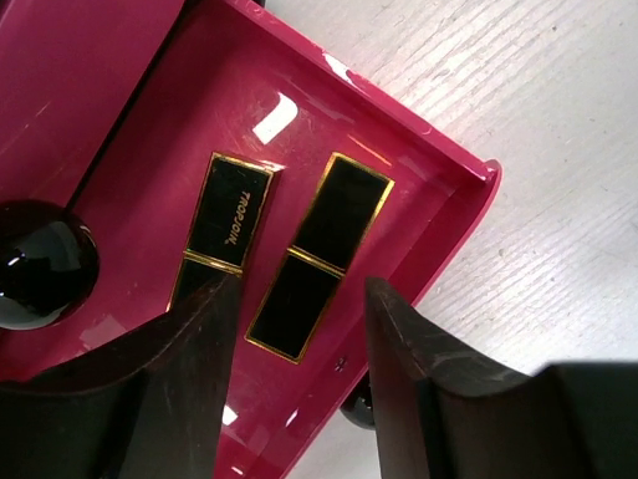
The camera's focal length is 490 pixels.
(1) So is point <551, 90> further from the camera than 30 centimetres, would you say? Write 1 for yes and 0 for no.
Solution: 0
(2) what is distance between point <626, 241> and point <551, 90>
Tell me briefly.
Solution: roughly 6.5 centimetres
(3) Of point <626, 241> and point <162, 351>, which has the smaller depth? Tell me briefly.
Solution: point <162, 351>
